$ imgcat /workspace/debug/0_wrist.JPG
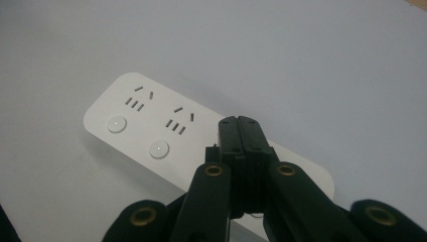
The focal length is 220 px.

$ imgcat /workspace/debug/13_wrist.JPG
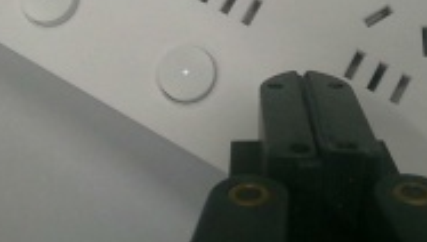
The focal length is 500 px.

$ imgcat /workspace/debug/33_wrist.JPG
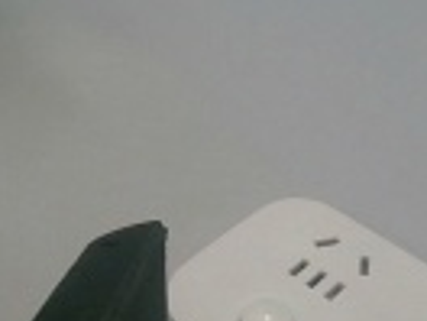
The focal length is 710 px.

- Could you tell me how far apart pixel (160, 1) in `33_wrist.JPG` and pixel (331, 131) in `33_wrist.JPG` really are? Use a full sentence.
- The 3D distance between pixel (160, 1) in `33_wrist.JPG` and pixel (331, 131) in `33_wrist.JPG` comes to 5.3 inches.
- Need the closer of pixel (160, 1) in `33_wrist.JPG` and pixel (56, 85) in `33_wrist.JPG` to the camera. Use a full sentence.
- In the depth comparison of pixel (160, 1) in `33_wrist.JPG` and pixel (56, 85) in `33_wrist.JPG`, the closer one is pixel (56, 85) in `33_wrist.JPG`.
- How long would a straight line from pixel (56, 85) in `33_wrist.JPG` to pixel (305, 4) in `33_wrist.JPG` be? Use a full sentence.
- Measured point to point, pixel (56, 85) in `33_wrist.JPG` and pixel (305, 4) in `33_wrist.JPG` are 6.1 inches apart.
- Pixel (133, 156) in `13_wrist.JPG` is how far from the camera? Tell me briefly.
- Pixel (133, 156) in `13_wrist.JPG` is at a depth of 6.1 inches.
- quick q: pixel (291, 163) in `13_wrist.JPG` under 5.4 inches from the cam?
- Yes
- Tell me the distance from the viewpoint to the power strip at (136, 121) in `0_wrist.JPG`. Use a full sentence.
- The image puts the power strip at (136, 121) in `0_wrist.JPG` at a depth of 7.0 inches.
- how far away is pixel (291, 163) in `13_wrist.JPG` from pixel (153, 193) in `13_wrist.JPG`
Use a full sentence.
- The segment joining pixel (153, 193) in `13_wrist.JPG` and pixel (291, 163) in `13_wrist.JPG` has a length of 3.4 inches.
